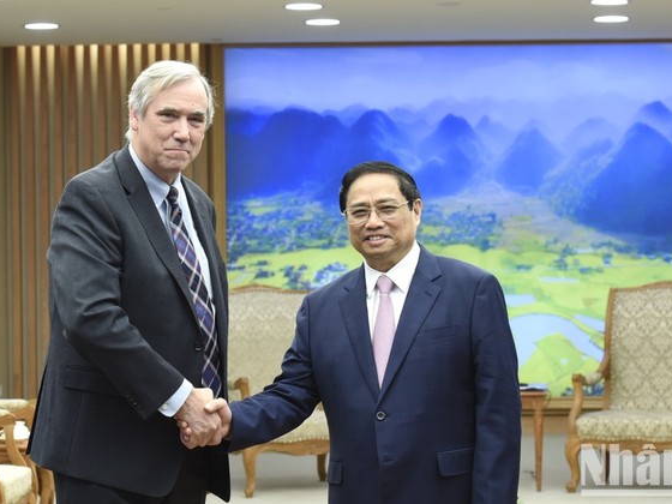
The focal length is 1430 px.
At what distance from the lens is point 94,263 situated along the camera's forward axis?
331 cm

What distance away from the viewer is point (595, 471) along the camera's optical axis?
8689mm

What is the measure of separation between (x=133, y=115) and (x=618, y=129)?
7.81m

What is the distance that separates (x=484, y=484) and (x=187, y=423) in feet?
2.38

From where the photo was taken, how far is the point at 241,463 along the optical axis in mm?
9737

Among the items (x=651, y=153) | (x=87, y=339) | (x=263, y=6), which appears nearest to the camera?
(x=87, y=339)

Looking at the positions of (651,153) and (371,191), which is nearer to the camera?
(371,191)

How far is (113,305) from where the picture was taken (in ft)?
10.8

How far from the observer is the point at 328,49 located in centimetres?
1091

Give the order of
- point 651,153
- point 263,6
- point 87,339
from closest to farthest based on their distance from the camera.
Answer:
1. point 87,339
2. point 263,6
3. point 651,153

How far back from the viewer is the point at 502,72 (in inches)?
428

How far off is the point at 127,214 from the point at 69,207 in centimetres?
14

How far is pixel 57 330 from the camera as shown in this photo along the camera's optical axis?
343 cm

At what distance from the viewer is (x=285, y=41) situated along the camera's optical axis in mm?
10830

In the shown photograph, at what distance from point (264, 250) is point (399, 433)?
24.6 ft

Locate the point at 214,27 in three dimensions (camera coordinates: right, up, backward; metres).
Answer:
(-0.84, 1.55, -9.84)

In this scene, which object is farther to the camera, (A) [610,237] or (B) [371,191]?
(A) [610,237]

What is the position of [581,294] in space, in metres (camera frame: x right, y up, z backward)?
(1.85, -0.32, -10.84)

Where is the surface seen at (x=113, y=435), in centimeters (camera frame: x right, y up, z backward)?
(-53, -44, -342)

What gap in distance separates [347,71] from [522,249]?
1.90 m

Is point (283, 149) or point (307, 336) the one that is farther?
point (283, 149)

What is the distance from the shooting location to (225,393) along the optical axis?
12.2 feet

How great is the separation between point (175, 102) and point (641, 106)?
792cm
